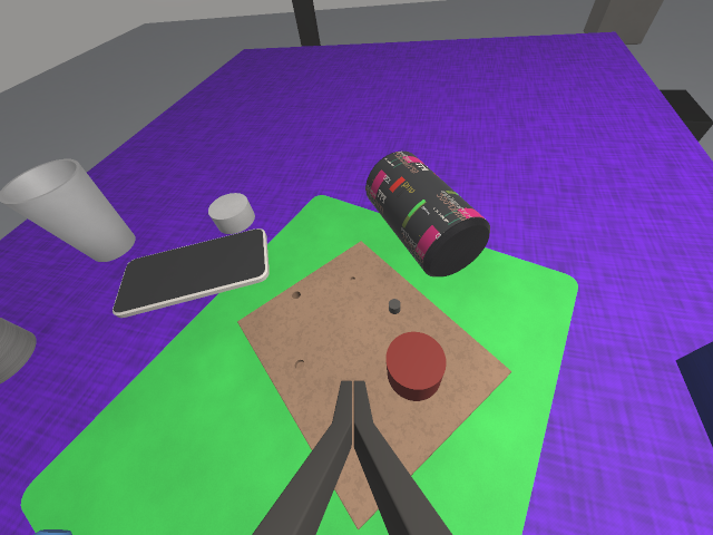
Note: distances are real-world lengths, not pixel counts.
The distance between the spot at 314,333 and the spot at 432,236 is 12.3 cm.
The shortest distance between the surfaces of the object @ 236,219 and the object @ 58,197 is 9.7 cm.
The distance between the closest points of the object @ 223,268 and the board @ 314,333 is 3.4 cm.
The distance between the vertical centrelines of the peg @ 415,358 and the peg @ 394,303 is 5.4 cm.
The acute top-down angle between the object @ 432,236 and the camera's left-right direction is 66 degrees.
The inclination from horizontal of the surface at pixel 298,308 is 0 degrees.
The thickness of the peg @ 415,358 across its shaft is 3.9 cm.
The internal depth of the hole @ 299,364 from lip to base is 0.4 cm.
